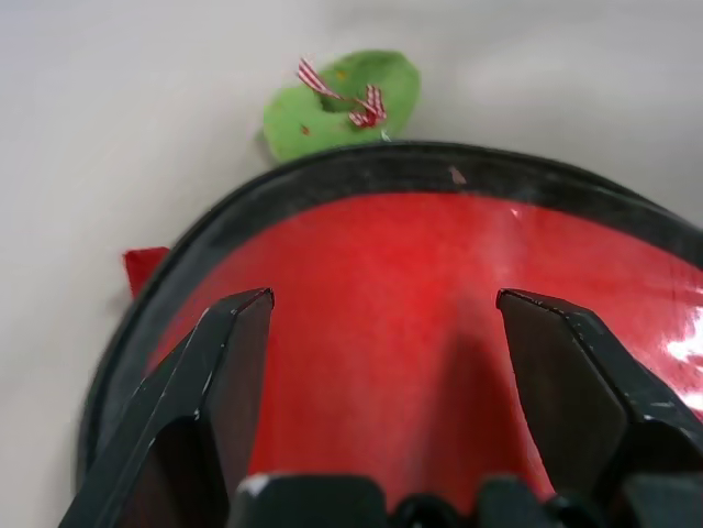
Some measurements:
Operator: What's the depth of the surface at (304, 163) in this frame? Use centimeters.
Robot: 14.7 centimeters
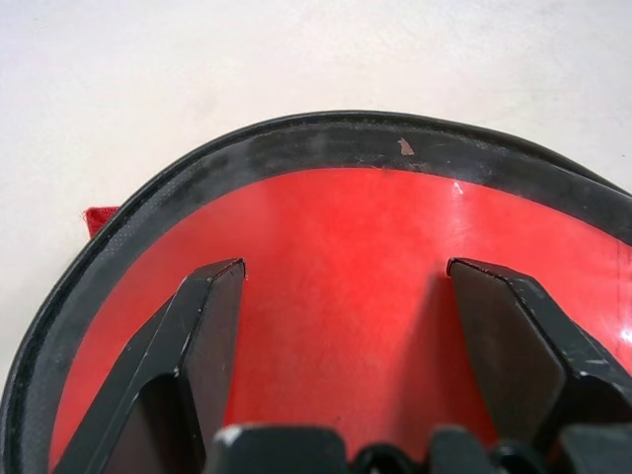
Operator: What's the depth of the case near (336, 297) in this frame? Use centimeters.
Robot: 10.6 centimeters
